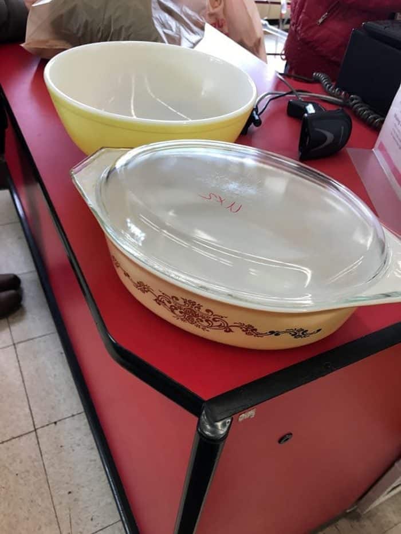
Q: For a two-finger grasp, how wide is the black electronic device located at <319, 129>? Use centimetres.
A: 7.8 centimetres
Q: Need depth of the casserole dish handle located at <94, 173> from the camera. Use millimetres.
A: 648 millimetres
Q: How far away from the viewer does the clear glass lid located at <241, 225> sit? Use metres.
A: 0.646 metres
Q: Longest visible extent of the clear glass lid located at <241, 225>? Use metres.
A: 0.292 metres
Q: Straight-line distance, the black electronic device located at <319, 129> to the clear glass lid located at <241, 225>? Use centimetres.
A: 25.4 centimetres
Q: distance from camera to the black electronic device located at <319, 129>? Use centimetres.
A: 83.0 centimetres
